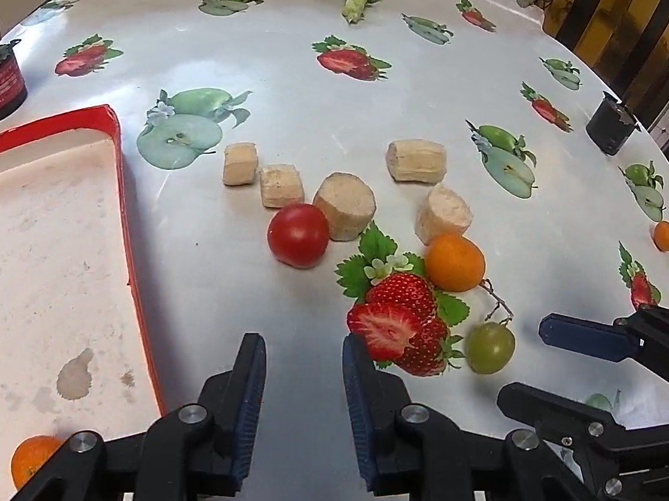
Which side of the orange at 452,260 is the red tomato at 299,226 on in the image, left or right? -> Left.
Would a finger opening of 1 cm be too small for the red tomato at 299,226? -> Yes.
